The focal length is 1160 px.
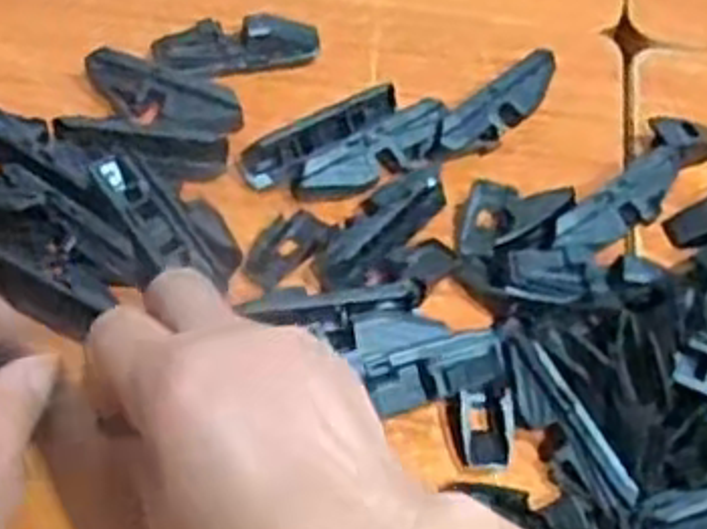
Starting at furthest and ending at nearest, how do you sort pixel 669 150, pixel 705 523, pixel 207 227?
pixel 669 150 > pixel 207 227 > pixel 705 523

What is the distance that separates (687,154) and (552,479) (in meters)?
0.171

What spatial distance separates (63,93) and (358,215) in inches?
5.70

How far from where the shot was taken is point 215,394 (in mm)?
329

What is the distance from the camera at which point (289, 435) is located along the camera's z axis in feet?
1.071

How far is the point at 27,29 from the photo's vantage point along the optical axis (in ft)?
1.780

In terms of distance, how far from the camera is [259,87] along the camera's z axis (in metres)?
0.528

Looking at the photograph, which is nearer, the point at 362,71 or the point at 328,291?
the point at 328,291

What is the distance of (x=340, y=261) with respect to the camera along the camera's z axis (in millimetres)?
466

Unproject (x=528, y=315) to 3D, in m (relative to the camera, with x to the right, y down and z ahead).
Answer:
(0.067, 0.020, 0.459)

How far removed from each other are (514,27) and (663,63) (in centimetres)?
6.9

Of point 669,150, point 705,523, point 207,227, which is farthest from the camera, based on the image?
point 669,150

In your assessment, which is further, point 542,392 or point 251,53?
point 251,53

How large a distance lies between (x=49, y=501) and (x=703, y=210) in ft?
0.955

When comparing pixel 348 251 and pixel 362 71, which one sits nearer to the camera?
pixel 348 251

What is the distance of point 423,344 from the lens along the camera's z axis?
42.6cm

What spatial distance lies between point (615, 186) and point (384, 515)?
0.716 feet

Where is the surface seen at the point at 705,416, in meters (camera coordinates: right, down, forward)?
(0.125, 0.055, 0.429)

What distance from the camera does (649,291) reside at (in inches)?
17.89

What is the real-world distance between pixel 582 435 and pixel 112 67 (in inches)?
10.08

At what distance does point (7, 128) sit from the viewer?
47.6 centimetres

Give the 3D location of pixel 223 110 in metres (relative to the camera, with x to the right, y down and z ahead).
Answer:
(-0.056, -0.066, 0.502)

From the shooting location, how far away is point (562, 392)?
0.418 metres
